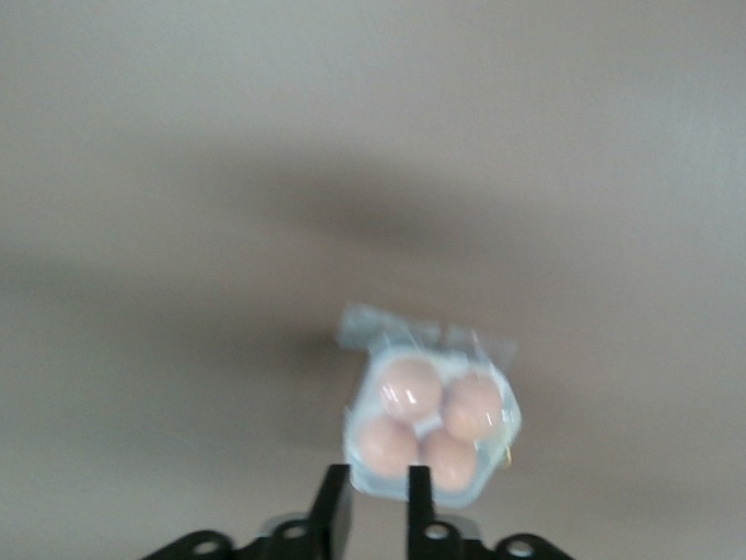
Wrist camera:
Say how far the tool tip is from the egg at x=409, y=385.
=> Roughly 15.6 cm.
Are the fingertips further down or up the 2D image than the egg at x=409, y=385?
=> Down.
